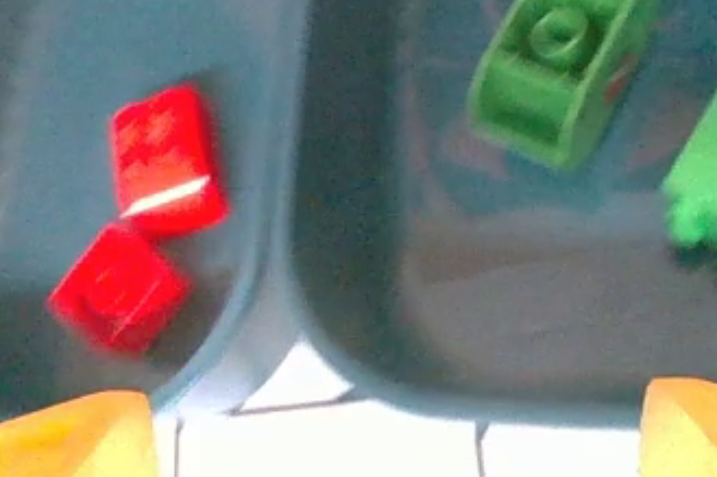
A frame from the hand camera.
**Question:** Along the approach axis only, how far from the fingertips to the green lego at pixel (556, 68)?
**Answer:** 6.4 inches in the pointing direction.

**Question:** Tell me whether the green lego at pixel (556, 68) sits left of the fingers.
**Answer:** nope

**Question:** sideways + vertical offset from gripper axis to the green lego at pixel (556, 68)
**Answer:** You'd move 2.0 inches right and 1.1 inches down.

